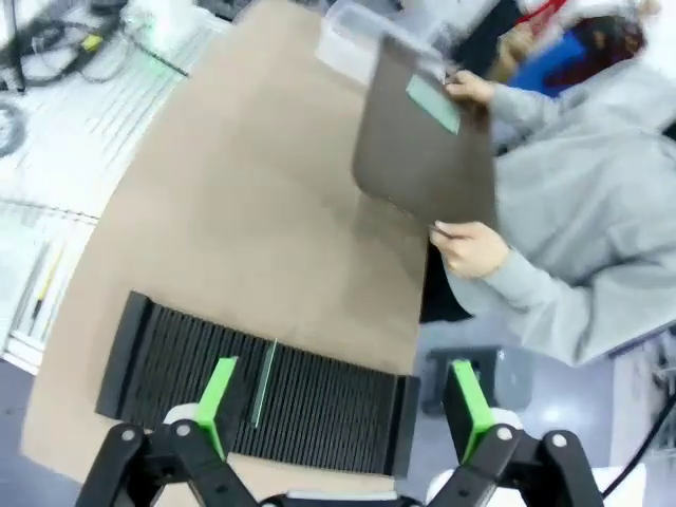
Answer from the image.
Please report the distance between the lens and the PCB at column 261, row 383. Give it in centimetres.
The camera is 52.0 centimetres from the PCB at column 261, row 383.
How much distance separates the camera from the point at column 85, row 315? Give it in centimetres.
It's about 46.1 centimetres away.
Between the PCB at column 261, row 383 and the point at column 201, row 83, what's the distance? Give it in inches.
About 23.1 inches.
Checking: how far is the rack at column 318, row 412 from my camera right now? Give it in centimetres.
Maybe 54.4 centimetres.
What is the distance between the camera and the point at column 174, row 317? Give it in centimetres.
Depth: 50.1 centimetres.
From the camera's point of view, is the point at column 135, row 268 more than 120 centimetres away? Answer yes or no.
no
